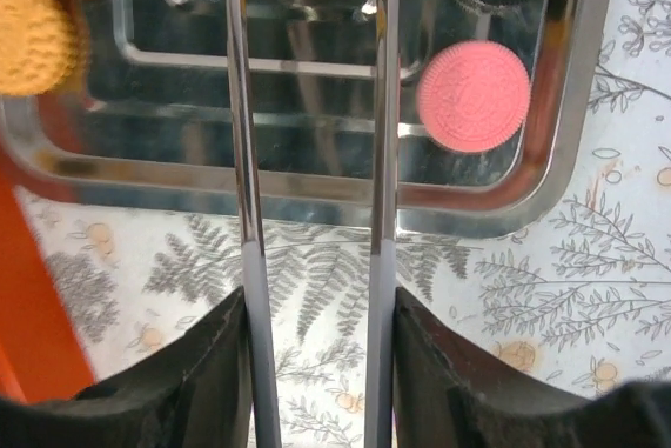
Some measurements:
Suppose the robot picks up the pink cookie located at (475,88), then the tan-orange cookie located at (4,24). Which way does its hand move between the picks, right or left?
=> left
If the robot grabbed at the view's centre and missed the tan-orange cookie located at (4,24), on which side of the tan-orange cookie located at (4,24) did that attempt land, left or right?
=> right
